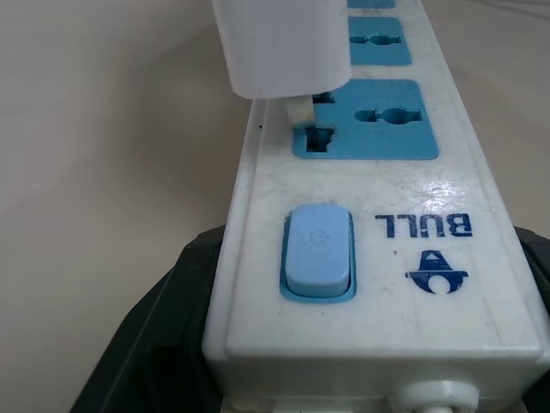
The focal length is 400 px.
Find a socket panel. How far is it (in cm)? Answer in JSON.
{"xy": [379, 119], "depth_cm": 9.6}
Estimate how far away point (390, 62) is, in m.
0.115
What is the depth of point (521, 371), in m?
0.063
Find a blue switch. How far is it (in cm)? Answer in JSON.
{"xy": [317, 251], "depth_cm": 6.7}
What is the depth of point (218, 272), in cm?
6.8
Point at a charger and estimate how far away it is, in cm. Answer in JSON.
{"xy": [280, 31], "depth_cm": 6.6}
